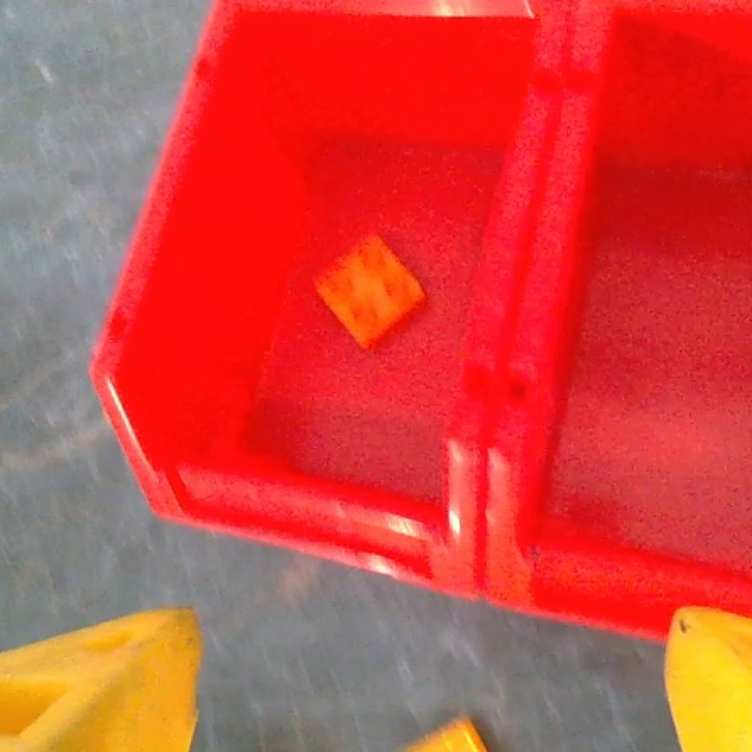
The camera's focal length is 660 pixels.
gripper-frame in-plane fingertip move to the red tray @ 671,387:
right: 8cm, down: 3cm
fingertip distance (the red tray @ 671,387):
17cm
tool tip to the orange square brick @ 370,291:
18cm
